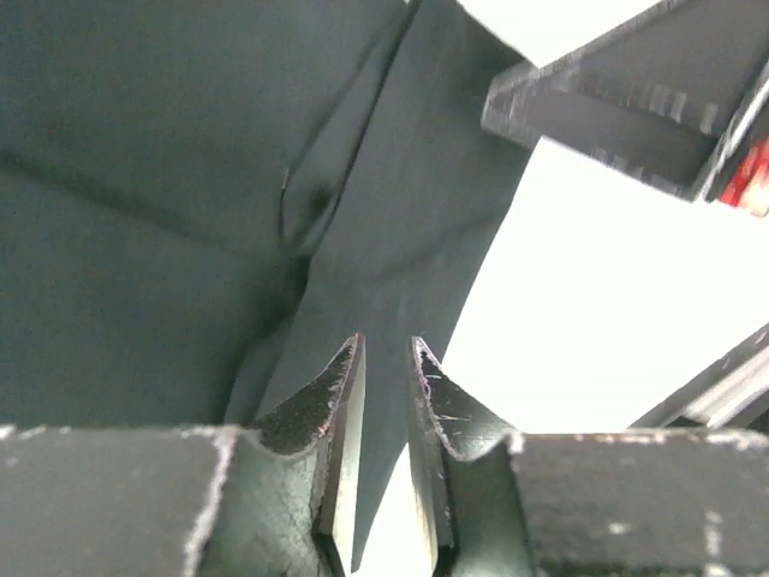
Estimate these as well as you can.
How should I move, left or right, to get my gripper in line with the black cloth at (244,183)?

left

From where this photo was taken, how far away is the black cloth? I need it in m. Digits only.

0.179

